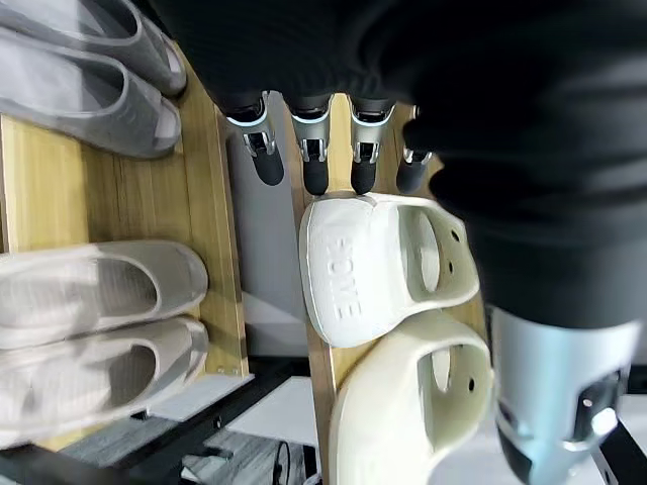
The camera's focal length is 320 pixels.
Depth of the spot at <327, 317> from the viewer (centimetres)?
~17.8 cm.

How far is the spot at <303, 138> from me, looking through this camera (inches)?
~5.8 in.

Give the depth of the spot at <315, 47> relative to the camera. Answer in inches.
~2.6 in.

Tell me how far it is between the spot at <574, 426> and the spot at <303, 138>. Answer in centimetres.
~13.9 cm.

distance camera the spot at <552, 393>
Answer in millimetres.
~71 mm.

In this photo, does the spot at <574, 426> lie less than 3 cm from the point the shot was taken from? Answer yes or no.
No.

